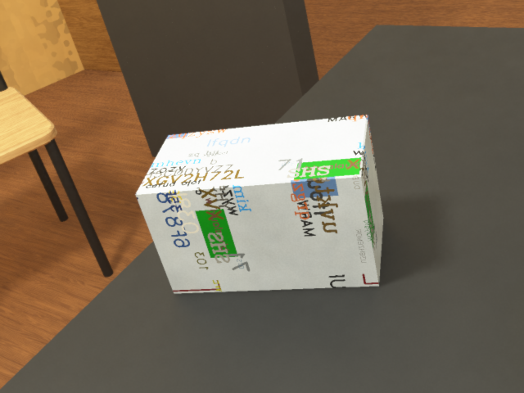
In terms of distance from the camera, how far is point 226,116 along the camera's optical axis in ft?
6.823

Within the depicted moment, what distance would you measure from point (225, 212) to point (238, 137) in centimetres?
5.3

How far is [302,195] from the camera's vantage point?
0.359 metres

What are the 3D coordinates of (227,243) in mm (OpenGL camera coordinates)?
(-19, -26, -388)

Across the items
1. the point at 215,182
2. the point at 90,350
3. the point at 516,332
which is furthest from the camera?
the point at 90,350

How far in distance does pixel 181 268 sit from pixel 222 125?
1728mm

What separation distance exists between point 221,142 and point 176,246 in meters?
0.066

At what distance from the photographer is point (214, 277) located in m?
0.405

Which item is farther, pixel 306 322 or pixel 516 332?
pixel 306 322

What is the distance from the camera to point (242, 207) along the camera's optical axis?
14.59 inches

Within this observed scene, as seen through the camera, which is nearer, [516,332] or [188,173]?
[516,332]

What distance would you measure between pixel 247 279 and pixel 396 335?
93 mm

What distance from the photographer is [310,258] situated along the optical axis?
383mm

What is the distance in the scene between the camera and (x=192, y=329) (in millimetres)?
391

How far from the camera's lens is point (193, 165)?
1.277ft

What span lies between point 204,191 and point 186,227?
2.8 centimetres

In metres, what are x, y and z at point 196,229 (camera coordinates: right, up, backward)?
(-0.037, -0.018, -0.386)

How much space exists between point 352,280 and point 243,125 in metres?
1.697

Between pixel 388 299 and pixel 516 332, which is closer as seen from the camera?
pixel 516 332

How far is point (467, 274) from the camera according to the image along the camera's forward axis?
0.380 meters

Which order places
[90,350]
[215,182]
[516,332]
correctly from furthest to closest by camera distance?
[90,350] > [215,182] > [516,332]

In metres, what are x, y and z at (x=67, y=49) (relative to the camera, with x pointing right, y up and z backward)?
(-0.891, 0.674, -3.181)

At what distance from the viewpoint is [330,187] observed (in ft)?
1.157
